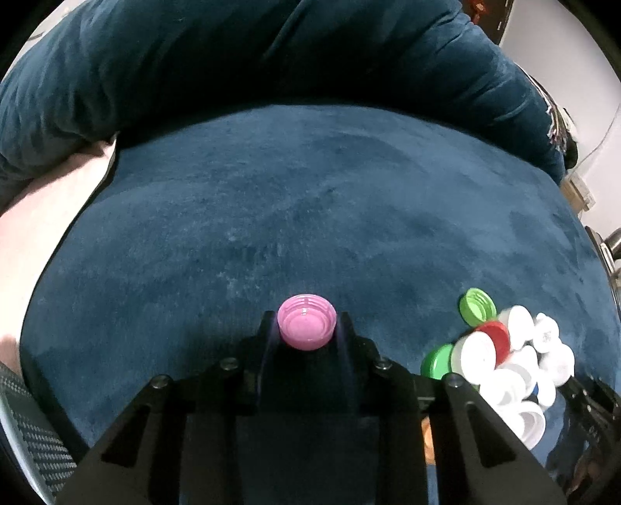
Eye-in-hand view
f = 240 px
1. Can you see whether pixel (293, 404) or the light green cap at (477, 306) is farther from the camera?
the light green cap at (477, 306)
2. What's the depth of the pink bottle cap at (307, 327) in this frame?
11.8 centimetres
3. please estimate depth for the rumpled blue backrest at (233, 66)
20.7 centimetres
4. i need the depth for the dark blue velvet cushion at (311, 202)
19.2 centimetres
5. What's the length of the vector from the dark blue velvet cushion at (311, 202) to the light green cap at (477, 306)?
15.2 centimetres
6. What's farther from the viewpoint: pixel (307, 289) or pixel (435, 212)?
pixel (435, 212)
